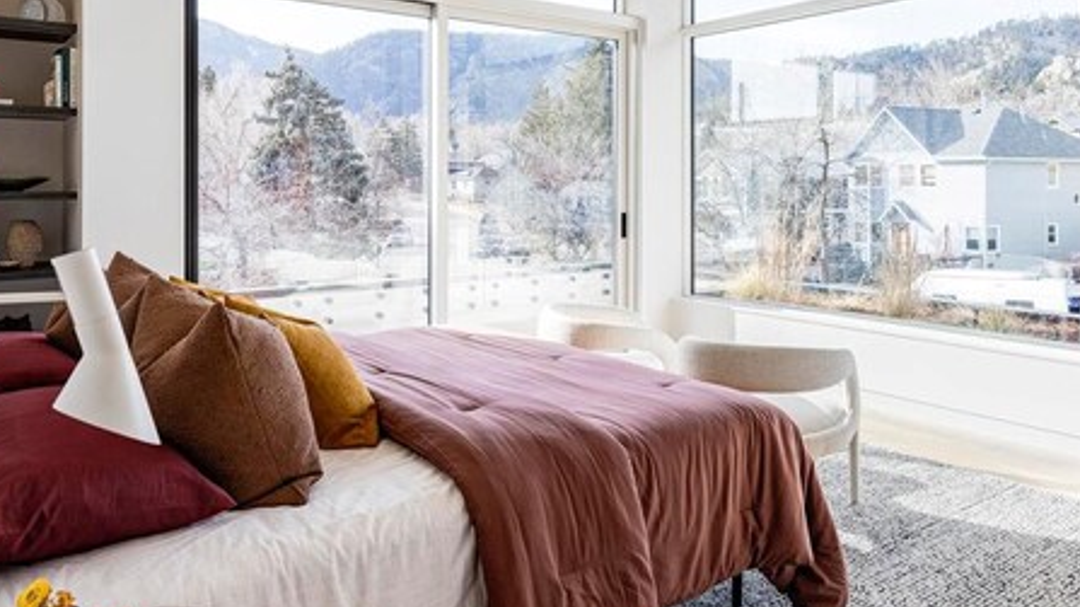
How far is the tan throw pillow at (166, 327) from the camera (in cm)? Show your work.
Edges: (203, 296), (135, 366)
Real size ≈ 22.1 cm
Size in the image = √((203 − 135)² + (366 − 296)²) = 98 px
Focal length ≈ 860 px
Depth = focal length × real size ÷ size in the image = 860 × 22.1 ÷ 98 = 193.9 cm
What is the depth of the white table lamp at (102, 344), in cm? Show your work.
Edges: (79, 250), (143, 443)
Real size ≈ 28.3 cm
Size in the image = √((143 − 79)² + (443 − 250)²) = 203 px
Depth = focal length × real size ÷ size in the image = 860 × 28.3 ÷ 203 = 119.9 cm
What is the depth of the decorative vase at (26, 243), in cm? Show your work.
Edges: (24, 219), (24, 267)
Real size ≈ 18.9 cm
Size in the image = 267 − 219 = 48 px
Depth = focal length × real size ÷ size in the image = 860 × 18.9 ÷ 48 = 338.6 cm
